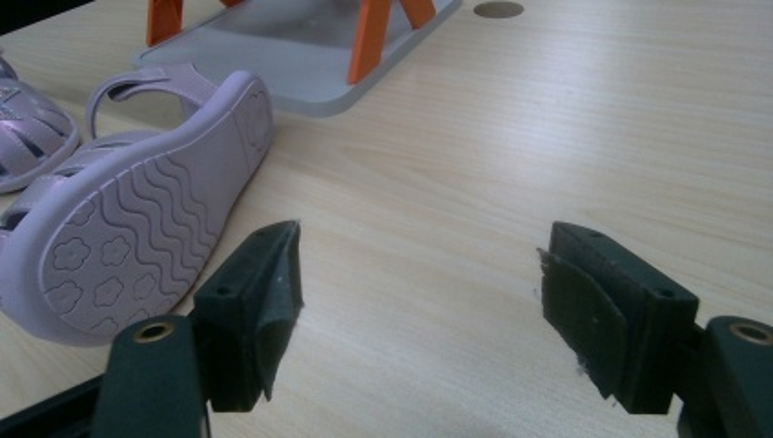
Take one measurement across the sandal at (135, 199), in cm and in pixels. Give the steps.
Actual size ≈ 6.7 cm
Opposite edges: (75, 154), (208, 253)
Apparent size = √((208 − 75)² + (253 − 154)²) = 166 px
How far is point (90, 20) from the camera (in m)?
0.477
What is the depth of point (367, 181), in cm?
23.1
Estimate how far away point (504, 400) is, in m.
0.143
